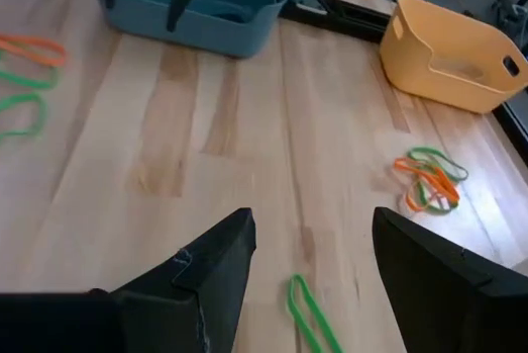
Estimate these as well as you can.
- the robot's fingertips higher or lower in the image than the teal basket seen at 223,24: Lower.
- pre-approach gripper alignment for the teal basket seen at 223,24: Left 8.1 cm and up 7.6 cm.
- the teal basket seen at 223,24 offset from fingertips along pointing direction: 28.7 cm.
